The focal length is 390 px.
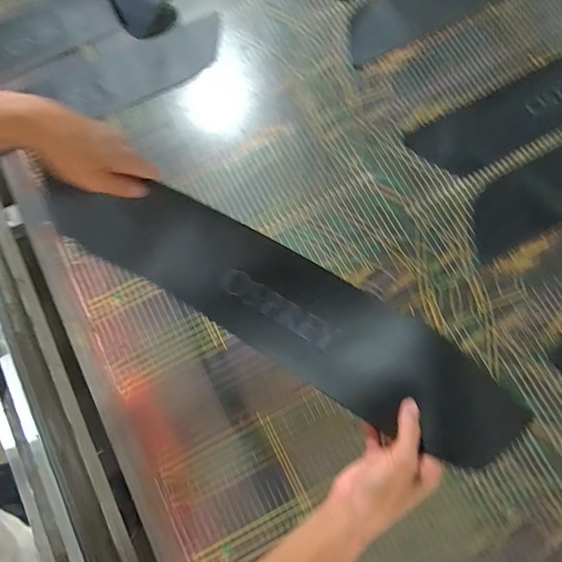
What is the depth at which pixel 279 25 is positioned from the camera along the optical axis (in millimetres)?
699

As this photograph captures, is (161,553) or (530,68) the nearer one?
(161,553)

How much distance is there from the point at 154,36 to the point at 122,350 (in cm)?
54.8

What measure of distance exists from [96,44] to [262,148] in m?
0.356

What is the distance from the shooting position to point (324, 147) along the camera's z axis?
2.120 ft

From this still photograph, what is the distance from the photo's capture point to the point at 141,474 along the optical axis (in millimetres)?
544

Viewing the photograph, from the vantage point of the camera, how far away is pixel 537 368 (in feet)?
1.817

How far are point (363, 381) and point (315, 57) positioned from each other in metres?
0.566

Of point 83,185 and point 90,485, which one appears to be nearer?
point 83,185

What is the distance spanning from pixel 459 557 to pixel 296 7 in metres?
0.907

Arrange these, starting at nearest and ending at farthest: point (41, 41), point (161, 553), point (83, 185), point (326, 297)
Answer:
point (83, 185), point (326, 297), point (161, 553), point (41, 41)

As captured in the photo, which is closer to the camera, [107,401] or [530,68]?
[107,401]

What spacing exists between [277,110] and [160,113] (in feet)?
0.647

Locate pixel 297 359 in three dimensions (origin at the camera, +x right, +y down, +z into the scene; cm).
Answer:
(1.9, 9.1, 44.8)

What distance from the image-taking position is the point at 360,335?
1.430 feet

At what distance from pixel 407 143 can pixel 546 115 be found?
0.868 ft

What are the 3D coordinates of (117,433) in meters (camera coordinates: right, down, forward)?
(-0.237, 0.221, 0.559)

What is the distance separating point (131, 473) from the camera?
545mm

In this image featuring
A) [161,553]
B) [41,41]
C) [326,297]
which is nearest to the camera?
[326,297]

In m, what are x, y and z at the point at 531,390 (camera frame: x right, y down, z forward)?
(0.353, 0.155, 0.545)

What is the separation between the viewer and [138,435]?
556 millimetres

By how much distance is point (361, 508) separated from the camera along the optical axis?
0.338m

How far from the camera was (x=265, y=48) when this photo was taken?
694 mm
